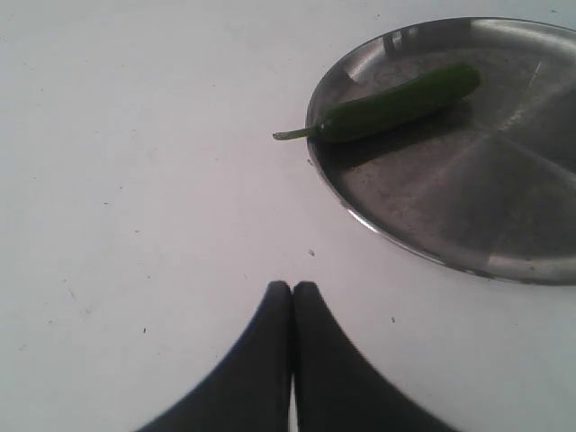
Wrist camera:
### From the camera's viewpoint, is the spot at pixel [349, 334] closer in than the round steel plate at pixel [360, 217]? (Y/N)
Y

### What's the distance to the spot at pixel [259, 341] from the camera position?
8.5 cm

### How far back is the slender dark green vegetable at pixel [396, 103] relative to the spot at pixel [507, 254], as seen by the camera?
5.3 cm

